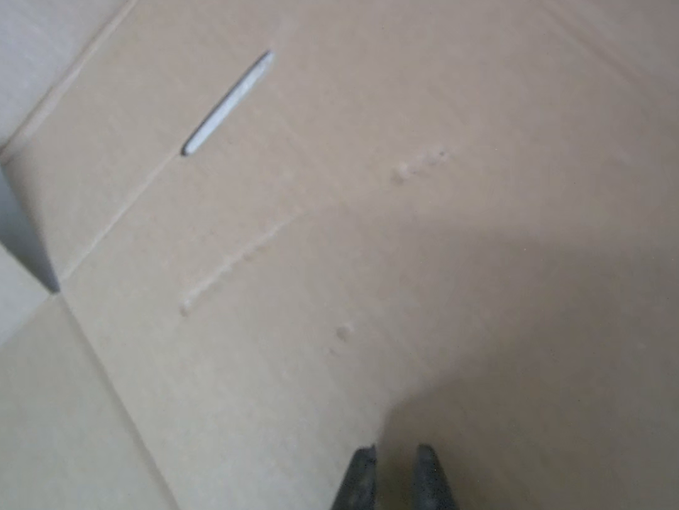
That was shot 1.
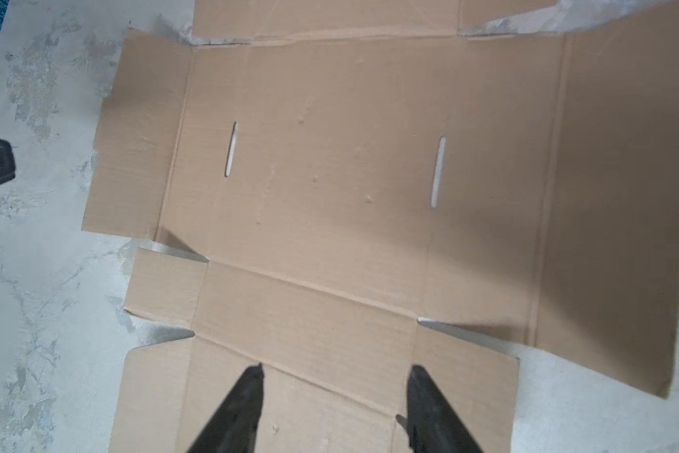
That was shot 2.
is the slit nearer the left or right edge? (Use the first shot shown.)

left

